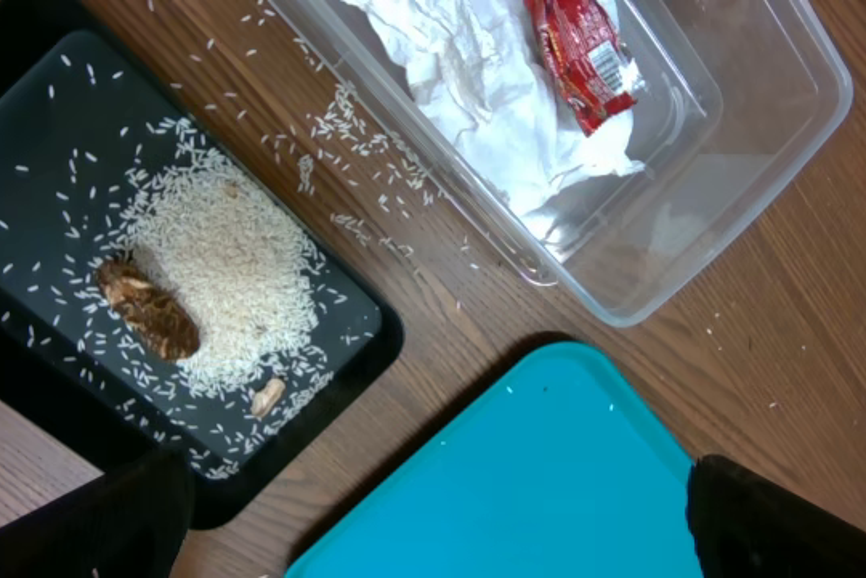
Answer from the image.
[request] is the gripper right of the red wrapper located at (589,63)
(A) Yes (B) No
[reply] (B)
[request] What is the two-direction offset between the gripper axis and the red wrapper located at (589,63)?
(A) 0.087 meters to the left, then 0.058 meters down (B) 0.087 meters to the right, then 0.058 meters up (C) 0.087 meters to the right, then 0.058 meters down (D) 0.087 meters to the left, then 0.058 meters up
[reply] (B)
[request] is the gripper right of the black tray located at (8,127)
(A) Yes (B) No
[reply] (A)
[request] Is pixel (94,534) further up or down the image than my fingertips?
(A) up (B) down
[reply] (B)
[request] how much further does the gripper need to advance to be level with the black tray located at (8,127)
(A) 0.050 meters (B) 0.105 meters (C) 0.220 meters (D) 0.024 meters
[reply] (C)
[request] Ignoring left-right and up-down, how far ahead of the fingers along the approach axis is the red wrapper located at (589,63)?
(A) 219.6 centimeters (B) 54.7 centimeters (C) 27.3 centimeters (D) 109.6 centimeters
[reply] (C)
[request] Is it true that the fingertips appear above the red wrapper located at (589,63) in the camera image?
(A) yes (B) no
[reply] (B)
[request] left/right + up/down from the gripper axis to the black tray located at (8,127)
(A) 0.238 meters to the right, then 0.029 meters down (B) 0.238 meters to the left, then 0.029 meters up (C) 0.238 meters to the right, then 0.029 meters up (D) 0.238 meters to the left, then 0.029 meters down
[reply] (B)
